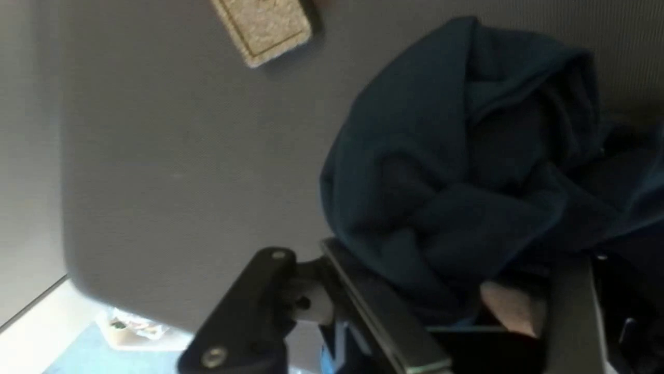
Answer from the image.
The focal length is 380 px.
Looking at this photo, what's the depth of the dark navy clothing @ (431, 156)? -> Depth: 11.0 cm.
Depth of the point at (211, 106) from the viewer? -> Approximately 29.6 cm.
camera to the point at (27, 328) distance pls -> Its depth is about 50.9 cm.
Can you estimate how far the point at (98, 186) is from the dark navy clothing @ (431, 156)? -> Straight line: 34.8 cm.
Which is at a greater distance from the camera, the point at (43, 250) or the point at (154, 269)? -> The point at (43, 250) is the more distant one.
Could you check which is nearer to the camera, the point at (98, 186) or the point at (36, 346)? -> The point at (98, 186), it seems.
